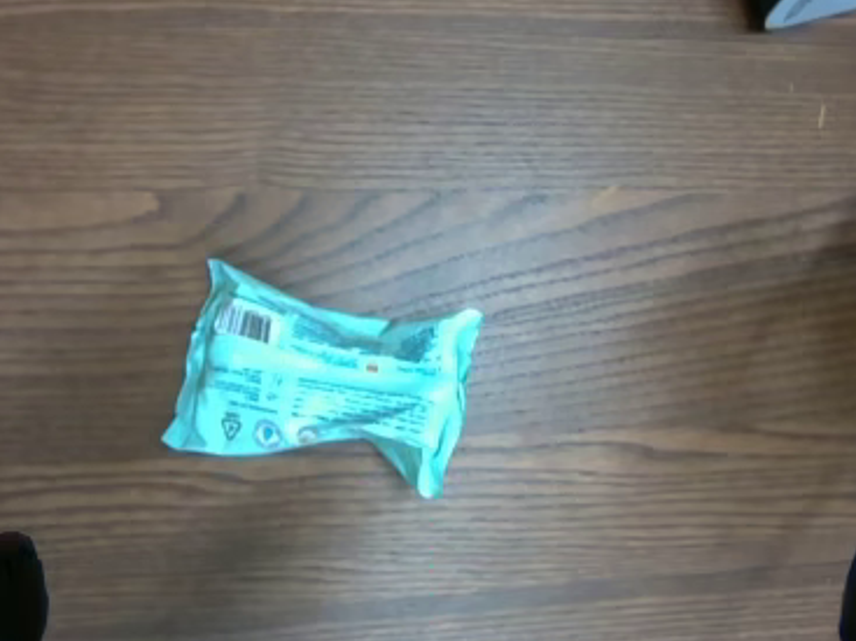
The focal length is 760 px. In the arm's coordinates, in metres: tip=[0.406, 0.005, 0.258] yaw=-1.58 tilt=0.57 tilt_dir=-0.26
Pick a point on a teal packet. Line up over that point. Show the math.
Teal packet: at (306, 376)
Where the gripper would land: (342, 439)
Offset right in the image: about -0.016 m
Offset up in the image: about 0.028 m
Image right, in the arm's axes = (cos(yaw), sin(yaw)) = (cos(-1.58), sin(-1.58)) = (-0.009, -1.000)
Image up, in the arm's axes = (-sin(yaw), cos(yaw)) = (1.000, -0.009)
Move = offset right * image right + offset up * image up = -0.016 * (-0.009, -1.000) + 0.028 * (1.000, -0.009) = (0.028, 0.016) m
Goal = tip + move = (0.406, 0.005) + (0.028, 0.016) = (0.434, 0.021) m
Distance to move = sqrt(0.028^2 + 0.016^2) = 0.032 m
Already lined up (within 0.02 m)? 0.032 >= 0.02, so no
